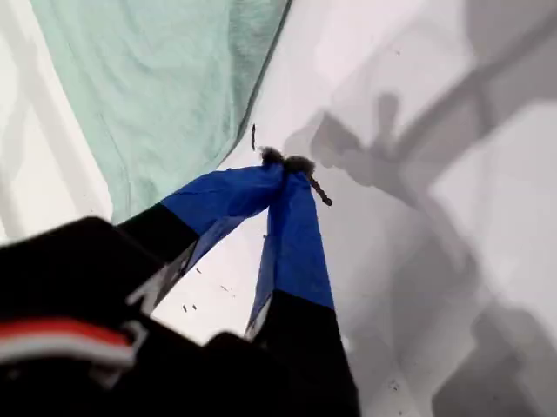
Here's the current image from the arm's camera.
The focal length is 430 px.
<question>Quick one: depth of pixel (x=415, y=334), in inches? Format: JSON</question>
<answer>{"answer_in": 6.7}</answer>
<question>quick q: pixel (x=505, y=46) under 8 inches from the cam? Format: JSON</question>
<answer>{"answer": true}</answer>
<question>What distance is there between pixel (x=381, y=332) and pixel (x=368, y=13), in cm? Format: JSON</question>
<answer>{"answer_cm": 12.7}</answer>
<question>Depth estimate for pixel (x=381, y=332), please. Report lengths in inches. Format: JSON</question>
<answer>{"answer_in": 7.1}</answer>
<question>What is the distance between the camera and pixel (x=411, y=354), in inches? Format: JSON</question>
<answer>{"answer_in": 6.8}</answer>
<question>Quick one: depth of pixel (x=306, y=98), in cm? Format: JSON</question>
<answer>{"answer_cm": 18.5}</answer>
